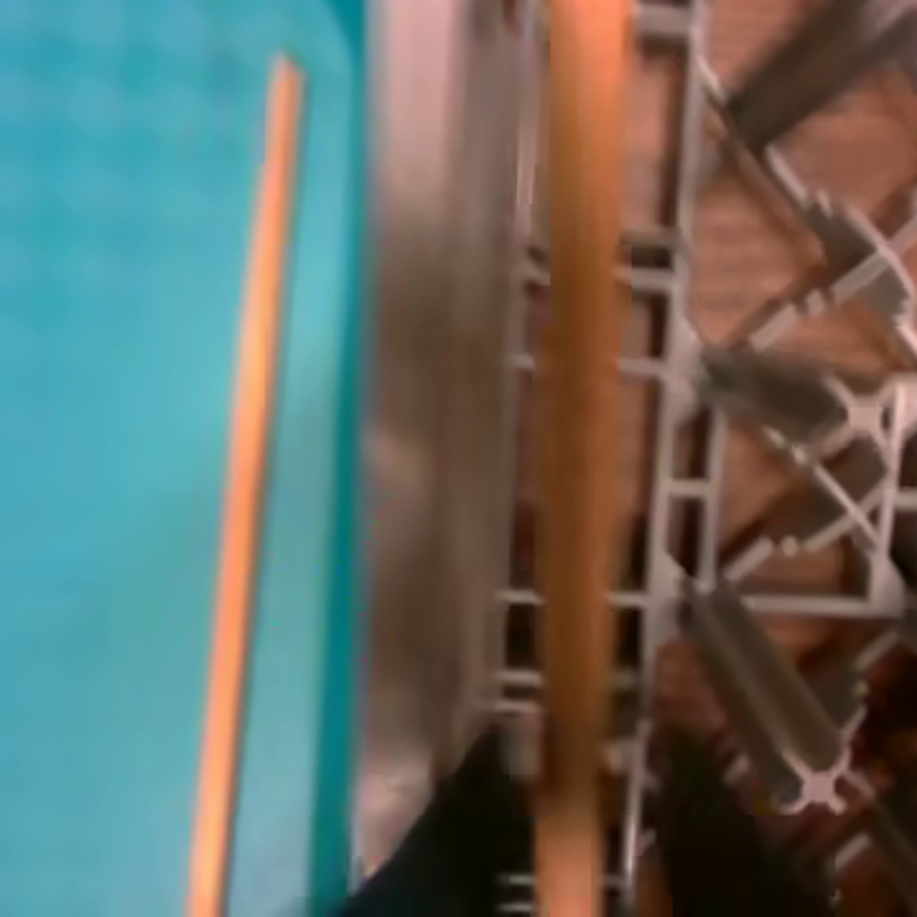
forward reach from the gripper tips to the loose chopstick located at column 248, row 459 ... 0.098 m
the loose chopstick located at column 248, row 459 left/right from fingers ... Left by 0.077 m
